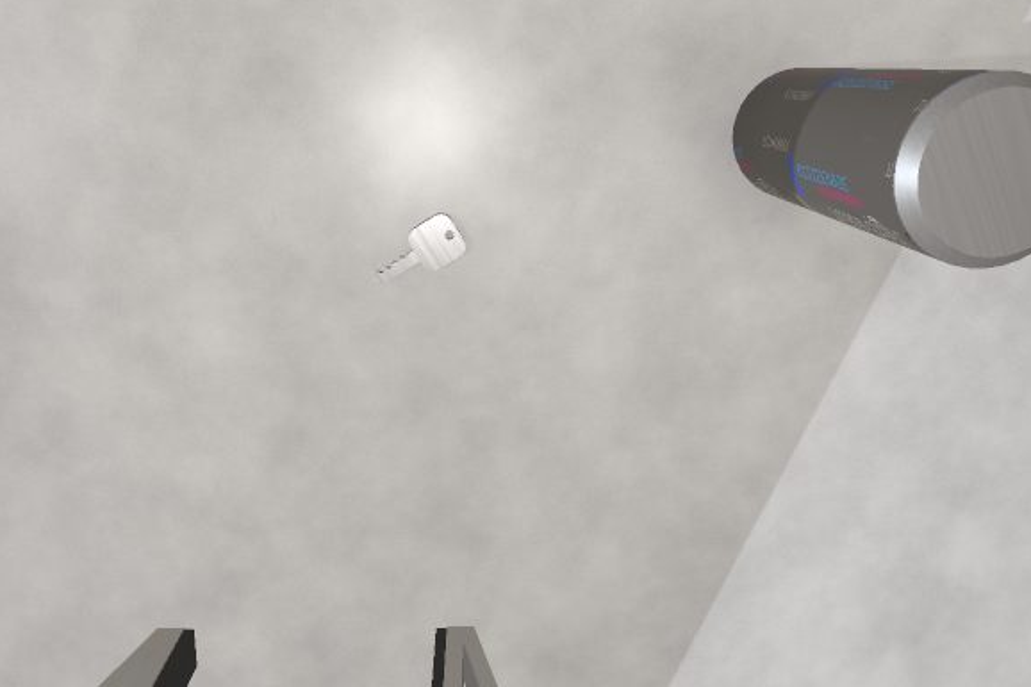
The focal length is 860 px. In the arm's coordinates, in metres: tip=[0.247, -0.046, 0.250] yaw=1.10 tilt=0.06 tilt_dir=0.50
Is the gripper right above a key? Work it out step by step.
Key: pixel (427, 247)
Where the gripper would land: (397, 231)
Offset right in the picture ~ 0.013 m
Offset up in the picture ~ -0.006 m
Picture right, in the arm's axes = (cos(yaw), sin(yaw)) = (cos(1.10), sin(1.10)) = (0.454, 0.891)
Picture up, in the arm's axes = (-sin(yaw), cos(yaw)) = (-0.891, 0.454)
Move = offset right * picture right + offset up * picture up = 0.013 * (0.454, 0.891) + (-0.006) * (-0.891, 0.454) = (0.011, 0.009) m
New position = tip + move = (0.247, -0.046) + (0.011, 0.009) = (0.258, -0.037) m
Length of the move = sqrt(0.011**2 + 0.009**2) = 0.014 m
Lined up (within 0.02 m)? 0.014 < 0.02, so yes
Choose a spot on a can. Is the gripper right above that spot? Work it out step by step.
Can: pixel (901, 156)
Where the gripper would land: (397, 231)
Offset right in the picture ~ 0.139 m
Offset up in the picture ~ 0.043 m
Picture right, in the arm's axes = (cos(yaw), sin(yaw)) = (cos(1.10), sin(1.10)) = (0.454, 0.891)
Picture up, in the arm's axes = (-sin(yaw), cos(yaw)) = (-0.891, 0.454)
Move = offset right * picture right + offset up * picture up = 0.139 * (0.454, 0.891) + 0.043 * (-0.891, 0.454) = (0.025, 0.143) m
New position = tip + move = (0.247, -0.046) + (0.025, 0.143) = (0.272, 0.097) m
Length of the move = sqrt(0.025**2 + 0.143**2) = 0.145 m
Lined up (within 0.02 m)? 0.145 >= 0.02, so no
